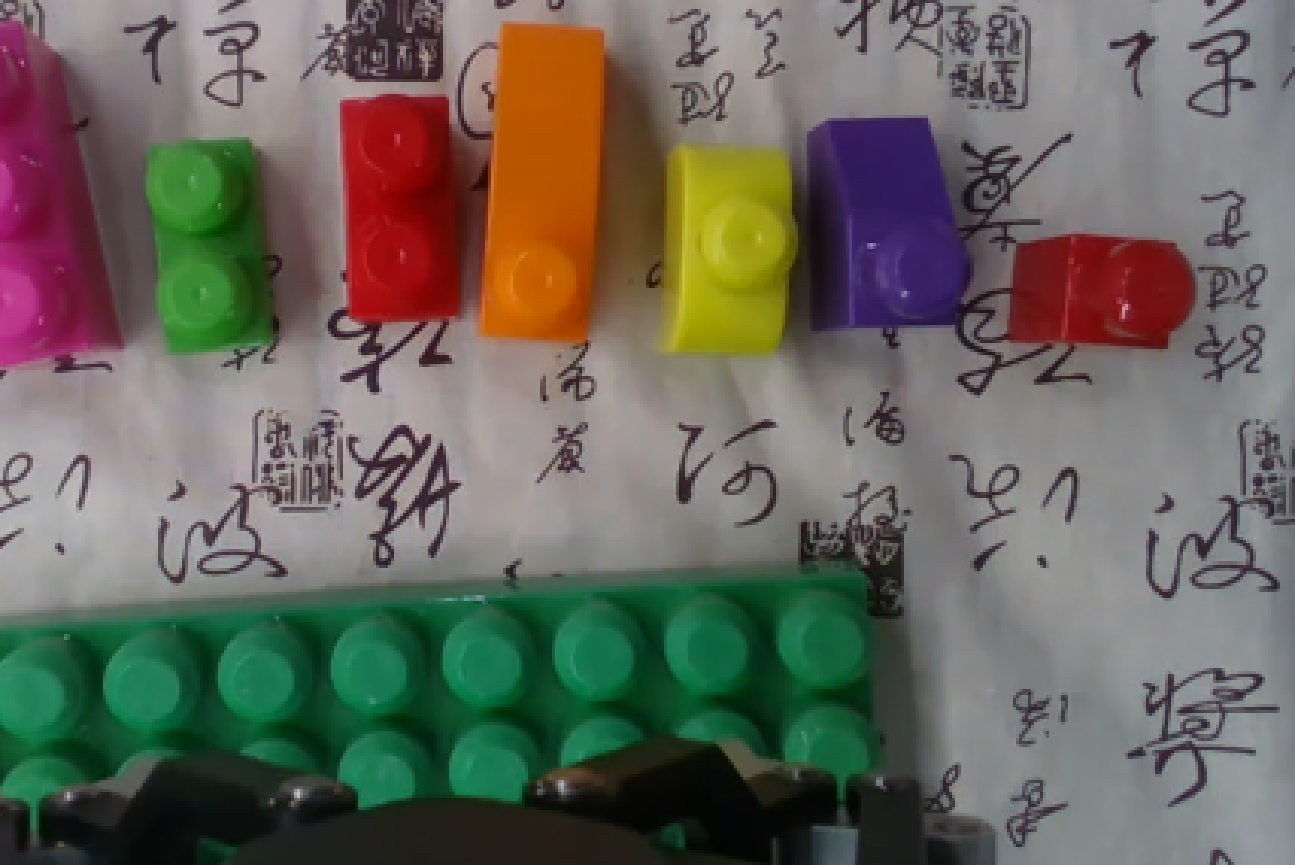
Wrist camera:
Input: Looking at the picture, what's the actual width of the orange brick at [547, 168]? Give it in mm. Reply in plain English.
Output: I'd put it at 30 mm.
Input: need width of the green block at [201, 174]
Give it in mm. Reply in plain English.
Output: It measures about 31 mm.
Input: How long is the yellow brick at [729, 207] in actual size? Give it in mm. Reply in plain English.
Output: My estimate is 58 mm.
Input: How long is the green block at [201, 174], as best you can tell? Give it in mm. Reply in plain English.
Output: It's 60 mm long.
